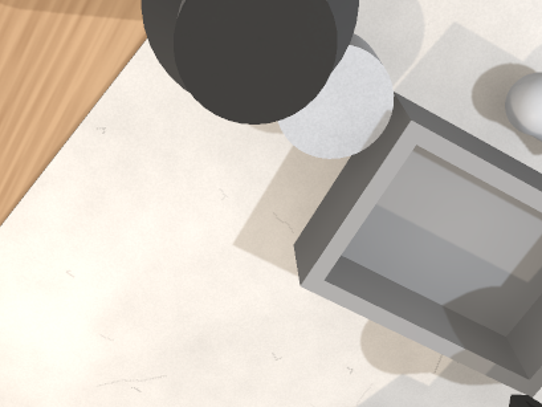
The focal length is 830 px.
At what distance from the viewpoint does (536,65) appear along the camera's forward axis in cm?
28.3

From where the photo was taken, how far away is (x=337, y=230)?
27.0 cm

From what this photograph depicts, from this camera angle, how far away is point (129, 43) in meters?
0.275

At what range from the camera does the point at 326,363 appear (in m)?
0.329

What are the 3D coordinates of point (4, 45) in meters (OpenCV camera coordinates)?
(-0.089, -0.052, 0.273)

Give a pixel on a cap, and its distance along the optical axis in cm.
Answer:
[345, 108], 26.2 cm

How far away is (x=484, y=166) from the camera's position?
0.263 m

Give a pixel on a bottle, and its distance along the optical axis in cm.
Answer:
(249, 0), 14.9 cm

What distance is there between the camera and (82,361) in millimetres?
323

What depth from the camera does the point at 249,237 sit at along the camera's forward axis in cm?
30.4

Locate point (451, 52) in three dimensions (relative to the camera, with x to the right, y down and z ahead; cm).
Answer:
(5.9, -5.0, 27.9)

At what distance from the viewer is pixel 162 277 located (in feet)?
1.014

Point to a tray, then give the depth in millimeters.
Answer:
(467,249), 307 millimeters
